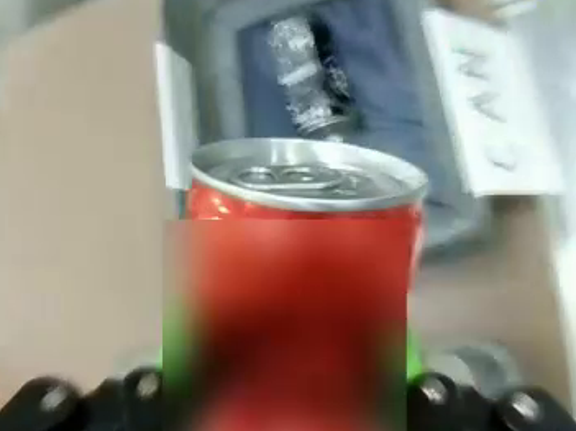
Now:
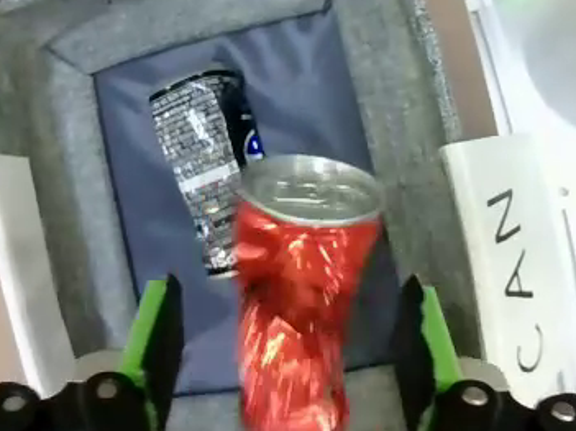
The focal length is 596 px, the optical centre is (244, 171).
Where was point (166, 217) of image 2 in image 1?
[276, 115]
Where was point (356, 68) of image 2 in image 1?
[401, 14]
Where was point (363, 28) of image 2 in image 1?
out of view
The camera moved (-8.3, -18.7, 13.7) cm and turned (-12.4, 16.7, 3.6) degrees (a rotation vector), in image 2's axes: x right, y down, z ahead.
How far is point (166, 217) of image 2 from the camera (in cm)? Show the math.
Same point in image 1: (276, 115)
Lens distortion: small
Corrected for the turn = (276, 115) rotated by (12.4, -16.7, -3.6) degrees = (88, -21)
Shift in y = -21 - 217 = -238 px
Pixels from centre = -21 - 171 = -192 px
Depth = (focal length * move down - pixels from centre * move ahead) / shift = (596 * (-18.7) - (-192) * 13.7) / (-238) = (-11145.2 - (-2630.4)) / (-238) = -8514.8 / (-238) = 35.8 cm
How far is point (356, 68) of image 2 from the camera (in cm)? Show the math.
Same point in image 1: (401, 14)
Lens distortion: too large to triangulate
Depth: about 33.5 cm
